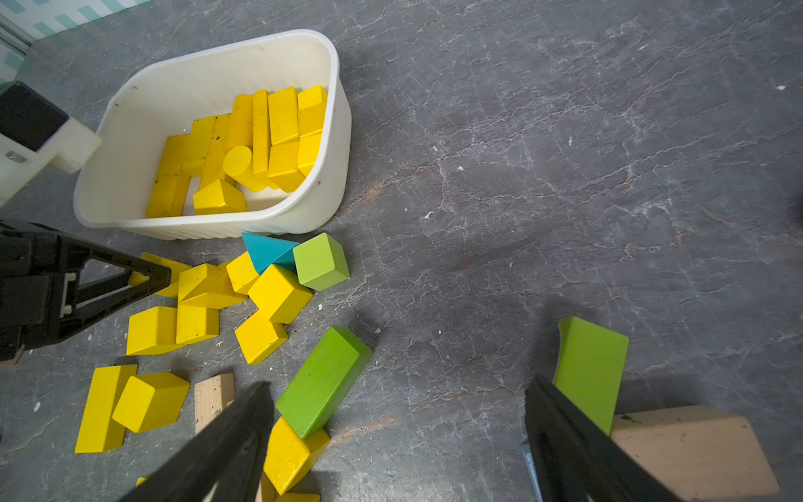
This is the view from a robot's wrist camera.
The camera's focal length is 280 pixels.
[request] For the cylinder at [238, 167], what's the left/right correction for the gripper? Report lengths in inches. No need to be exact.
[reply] Maybe 6 inches left.
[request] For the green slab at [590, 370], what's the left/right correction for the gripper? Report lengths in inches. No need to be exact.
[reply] Maybe 4 inches right.
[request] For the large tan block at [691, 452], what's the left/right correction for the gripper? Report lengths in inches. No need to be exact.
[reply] Maybe 6 inches right.
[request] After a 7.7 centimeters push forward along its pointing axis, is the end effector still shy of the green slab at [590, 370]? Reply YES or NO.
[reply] NO.
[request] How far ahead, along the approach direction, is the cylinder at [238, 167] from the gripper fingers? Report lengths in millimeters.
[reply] About 194 millimeters along the axis.
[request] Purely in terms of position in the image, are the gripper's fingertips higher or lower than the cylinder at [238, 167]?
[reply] In the image, the gripper's fingertips appear lower than the cylinder at [238, 167].
